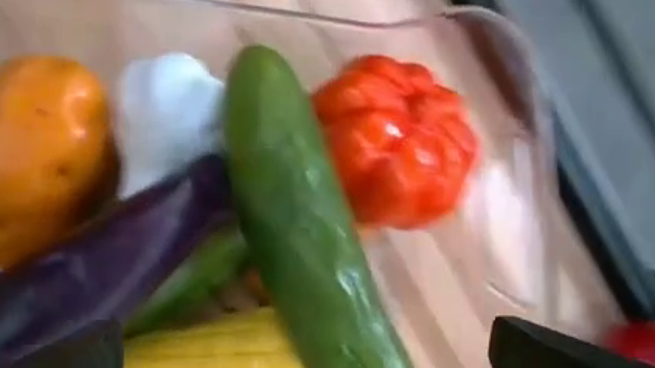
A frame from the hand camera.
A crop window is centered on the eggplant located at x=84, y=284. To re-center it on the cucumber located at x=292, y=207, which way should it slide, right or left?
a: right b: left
a
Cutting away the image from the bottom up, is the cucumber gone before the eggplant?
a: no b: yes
a
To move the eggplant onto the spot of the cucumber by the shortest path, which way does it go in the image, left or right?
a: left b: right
b
